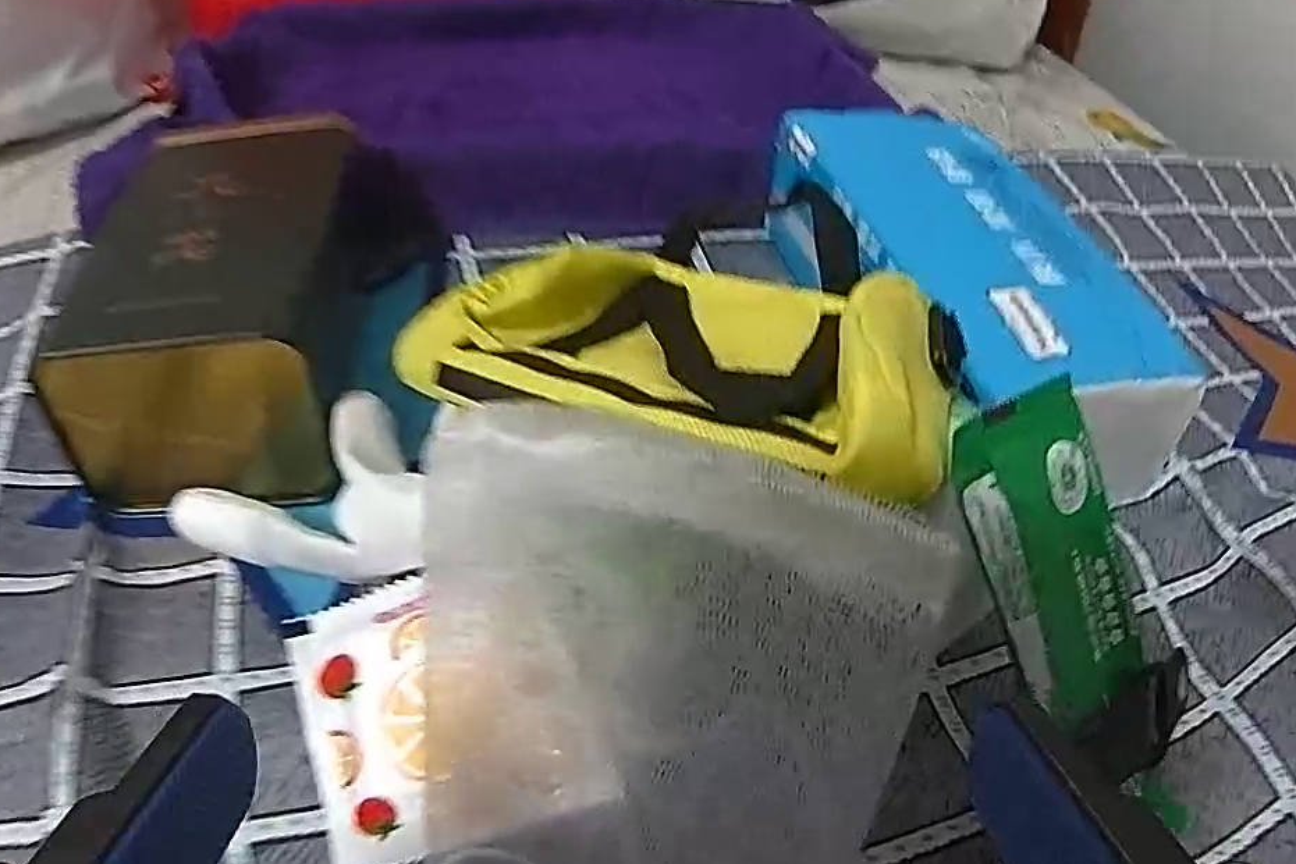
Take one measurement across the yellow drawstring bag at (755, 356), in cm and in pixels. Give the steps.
True span ≈ 10.5 cm
Edge pixels: (455, 288), (949, 401)
Apparent span = √((949 - 455)² + (401 - 288)²) = 507 px
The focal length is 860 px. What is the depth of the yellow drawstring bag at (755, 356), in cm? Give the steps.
Depth = focal length × true span / apparent span = 860 × 10.5 / 507 = 17.8 cm
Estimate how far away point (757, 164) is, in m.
0.31
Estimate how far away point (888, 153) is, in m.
0.27
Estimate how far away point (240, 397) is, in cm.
20.0
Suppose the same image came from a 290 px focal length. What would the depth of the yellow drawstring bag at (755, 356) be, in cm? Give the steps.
Depth = focal length × true span / apparent span = 290 × 10.5 / 507 = 6.0 cm
